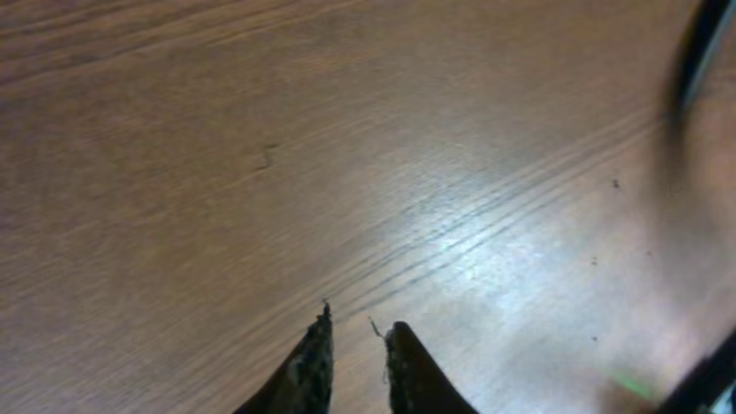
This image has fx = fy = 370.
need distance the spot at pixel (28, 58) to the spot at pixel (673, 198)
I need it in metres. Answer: 0.487 metres
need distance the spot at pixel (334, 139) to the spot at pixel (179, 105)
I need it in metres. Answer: 0.074 metres
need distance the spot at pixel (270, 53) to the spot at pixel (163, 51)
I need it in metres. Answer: 0.046 metres
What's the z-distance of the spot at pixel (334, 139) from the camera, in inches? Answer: 7.8 inches
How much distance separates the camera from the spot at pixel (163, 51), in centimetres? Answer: 15.9 centimetres
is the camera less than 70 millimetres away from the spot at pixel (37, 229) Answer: no
